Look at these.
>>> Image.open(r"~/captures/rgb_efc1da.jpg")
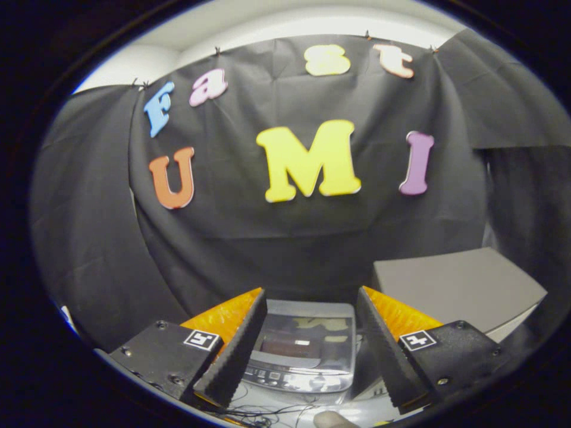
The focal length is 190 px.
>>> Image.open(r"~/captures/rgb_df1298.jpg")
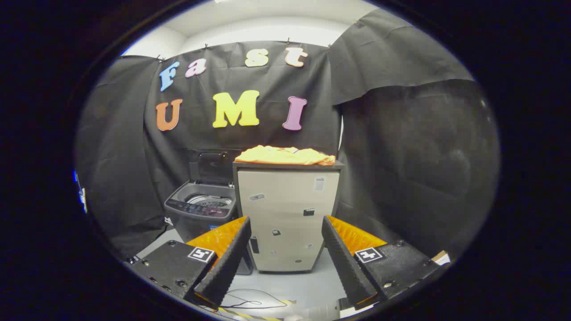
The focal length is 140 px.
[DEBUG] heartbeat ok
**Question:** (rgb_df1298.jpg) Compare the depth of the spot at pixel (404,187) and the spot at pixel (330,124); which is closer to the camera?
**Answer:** The closer one is the spot at pixel (404,187).

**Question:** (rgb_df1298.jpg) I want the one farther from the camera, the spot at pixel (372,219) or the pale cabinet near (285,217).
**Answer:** The spot at pixel (372,219) lies farther out.

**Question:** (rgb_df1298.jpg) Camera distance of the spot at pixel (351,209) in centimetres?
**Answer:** Its depth is about 100.6 cm.

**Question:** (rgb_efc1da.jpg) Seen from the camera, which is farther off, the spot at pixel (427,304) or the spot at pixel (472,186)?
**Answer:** The spot at pixel (472,186) is the farther one.

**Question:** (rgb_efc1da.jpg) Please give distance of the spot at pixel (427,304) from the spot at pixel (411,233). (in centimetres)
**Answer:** The distance is about 51.1 cm.

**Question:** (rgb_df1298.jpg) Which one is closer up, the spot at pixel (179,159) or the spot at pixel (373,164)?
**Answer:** The spot at pixel (373,164), by the look of it.

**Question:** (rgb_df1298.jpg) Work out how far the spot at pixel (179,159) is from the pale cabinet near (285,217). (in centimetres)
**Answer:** The distance is about 109.1 cm.

